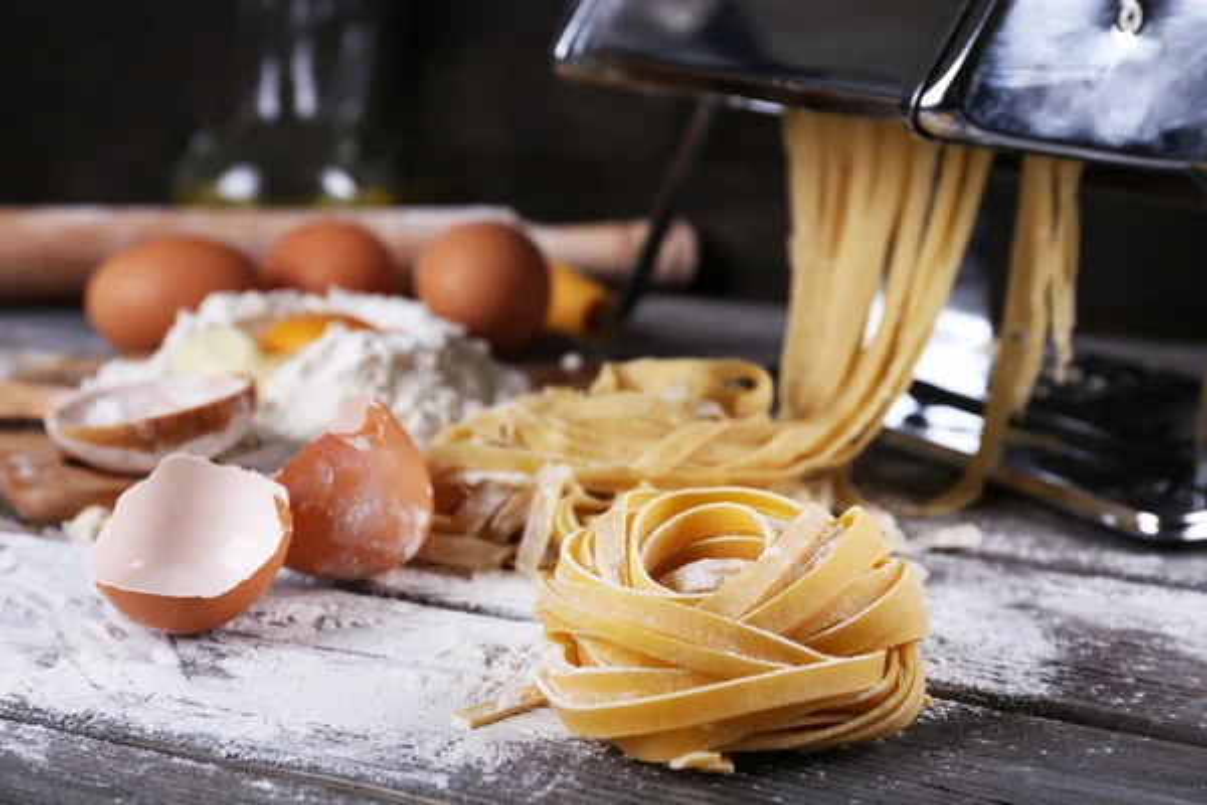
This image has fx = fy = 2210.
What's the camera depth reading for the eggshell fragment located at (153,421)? about 56.9 centimeters
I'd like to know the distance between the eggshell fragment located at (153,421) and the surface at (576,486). about 11.0 centimeters
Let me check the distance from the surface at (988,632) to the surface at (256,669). about 16.8 centimeters
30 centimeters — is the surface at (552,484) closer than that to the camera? no
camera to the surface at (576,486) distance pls about 55.8 centimeters
